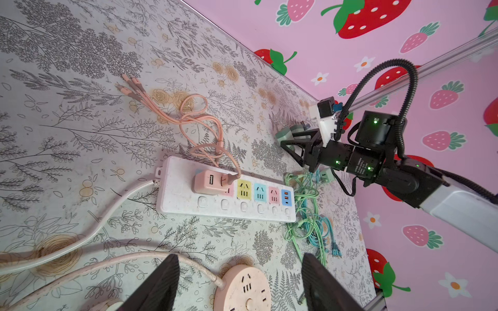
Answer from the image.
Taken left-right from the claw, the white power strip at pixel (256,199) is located 0.03 m right.
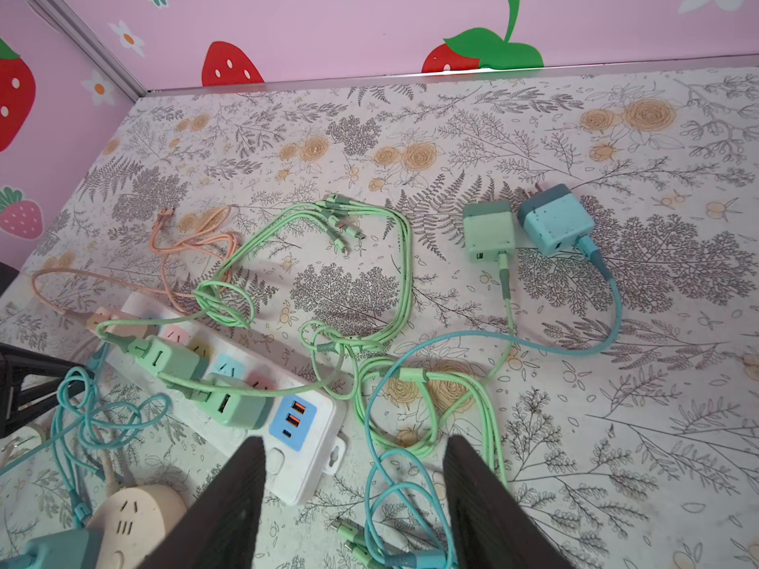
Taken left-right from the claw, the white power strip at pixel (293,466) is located 0.04 m left.
